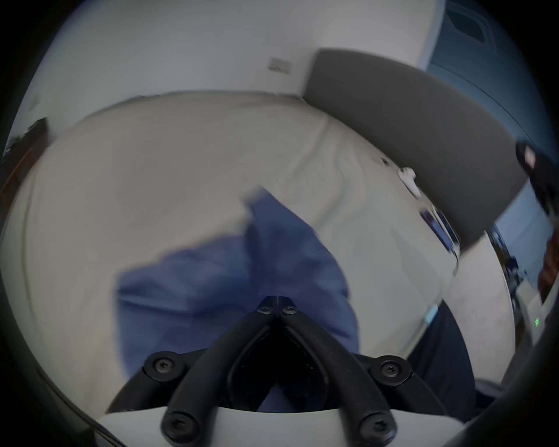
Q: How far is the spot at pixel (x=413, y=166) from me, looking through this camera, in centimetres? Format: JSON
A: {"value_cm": 54.7}
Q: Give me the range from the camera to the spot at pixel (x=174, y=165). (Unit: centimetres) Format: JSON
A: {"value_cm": 27.1}
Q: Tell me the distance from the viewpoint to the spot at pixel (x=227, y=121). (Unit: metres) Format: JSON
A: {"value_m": 0.447}
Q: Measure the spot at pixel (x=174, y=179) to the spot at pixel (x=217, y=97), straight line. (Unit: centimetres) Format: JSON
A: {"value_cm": 74.3}
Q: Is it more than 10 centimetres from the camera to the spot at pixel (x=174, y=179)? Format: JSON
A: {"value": true}
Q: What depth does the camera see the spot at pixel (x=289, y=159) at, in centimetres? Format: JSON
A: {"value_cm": 36.1}
